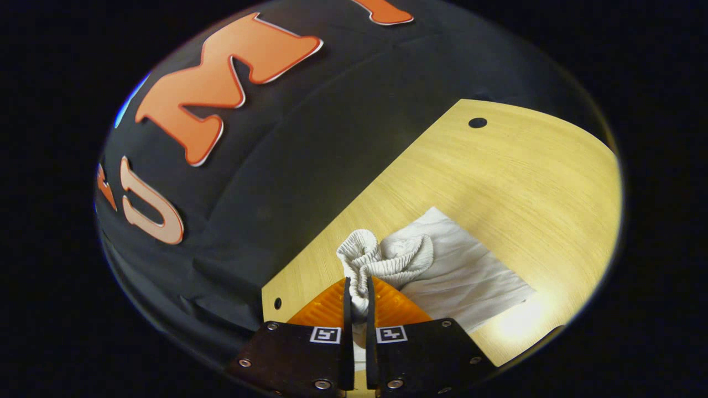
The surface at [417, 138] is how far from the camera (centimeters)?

48.1

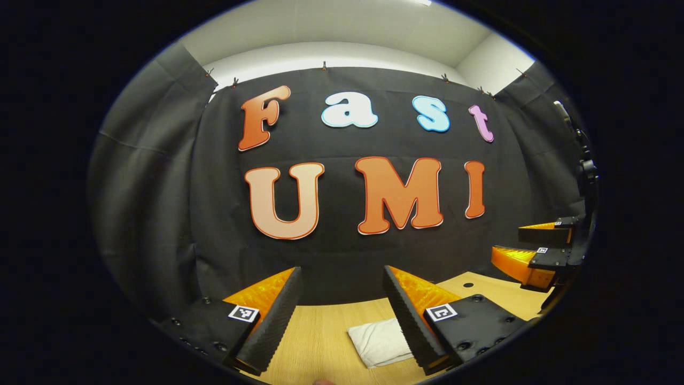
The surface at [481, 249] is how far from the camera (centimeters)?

70.3

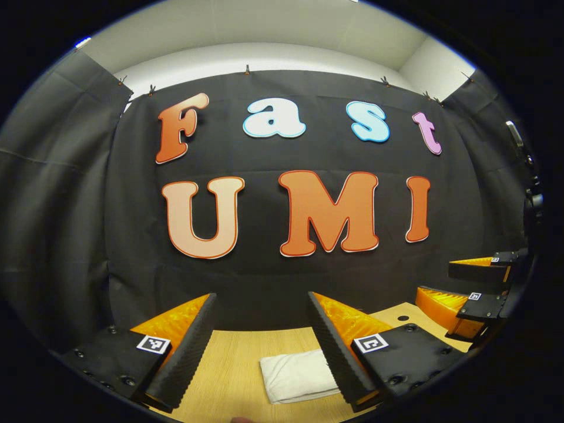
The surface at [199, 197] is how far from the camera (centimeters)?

65.1

